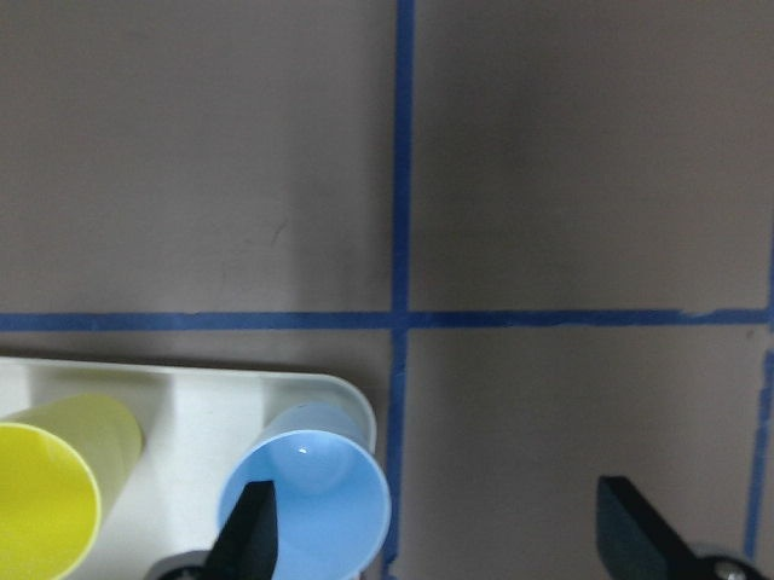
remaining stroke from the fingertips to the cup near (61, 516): 0.108 meters
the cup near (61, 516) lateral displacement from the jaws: left: 0.176 meters
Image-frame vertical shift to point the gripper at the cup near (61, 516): down
